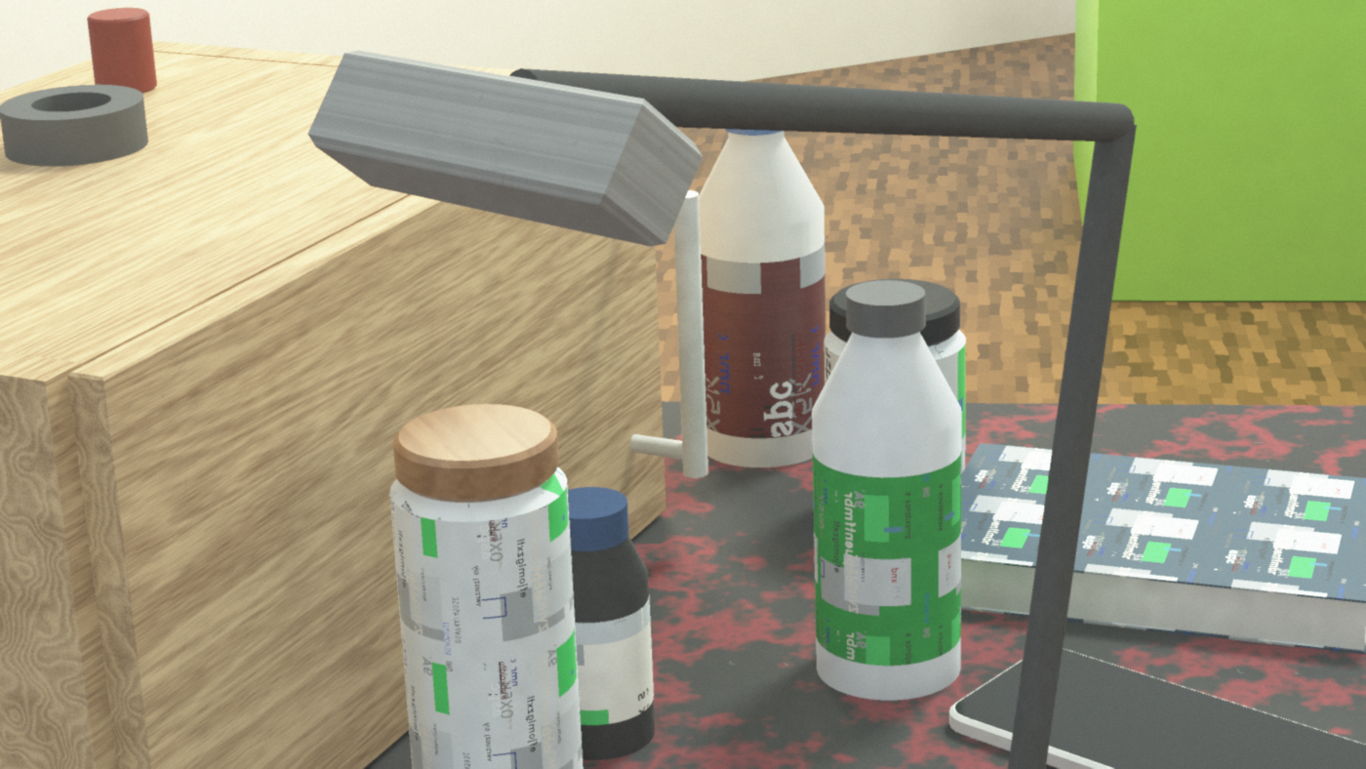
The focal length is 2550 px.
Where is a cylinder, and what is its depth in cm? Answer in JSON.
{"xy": [122, 48], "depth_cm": 111.5}
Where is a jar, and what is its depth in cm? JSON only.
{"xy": [486, 590], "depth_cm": 84.9}
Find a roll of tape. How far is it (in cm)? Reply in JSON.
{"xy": [73, 125], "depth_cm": 101.2}
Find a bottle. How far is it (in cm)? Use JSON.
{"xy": [761, 302], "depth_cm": 119.4}
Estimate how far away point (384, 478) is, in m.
0.944
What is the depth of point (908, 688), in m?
0.997
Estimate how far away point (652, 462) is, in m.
1.154
